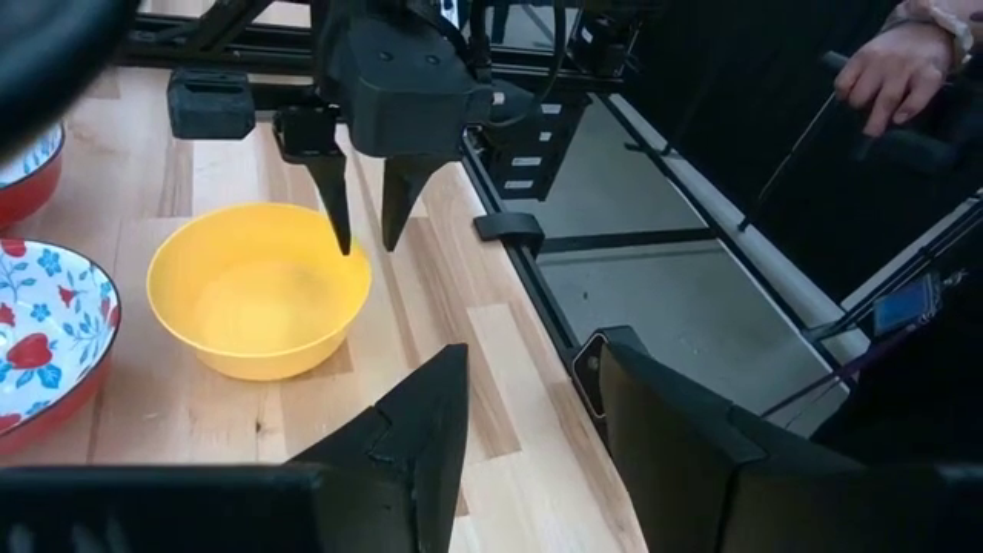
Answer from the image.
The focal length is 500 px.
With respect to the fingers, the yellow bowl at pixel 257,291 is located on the left.
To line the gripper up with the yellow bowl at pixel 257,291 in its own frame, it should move 0.168 m left and 0.063 m down.
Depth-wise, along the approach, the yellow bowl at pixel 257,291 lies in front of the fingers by 0.209 m.
